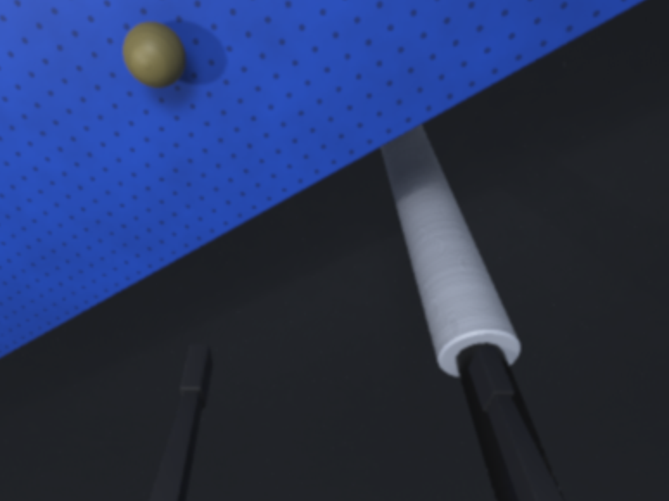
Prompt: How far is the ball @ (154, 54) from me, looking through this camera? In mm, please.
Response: 269mm

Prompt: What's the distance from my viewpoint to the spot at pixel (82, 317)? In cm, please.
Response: 172.6cm

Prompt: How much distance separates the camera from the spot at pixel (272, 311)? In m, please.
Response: 1.756m

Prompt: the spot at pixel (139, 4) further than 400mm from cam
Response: no

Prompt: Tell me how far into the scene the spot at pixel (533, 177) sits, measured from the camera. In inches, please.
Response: 55.8in

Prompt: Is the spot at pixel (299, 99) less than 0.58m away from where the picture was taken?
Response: yes

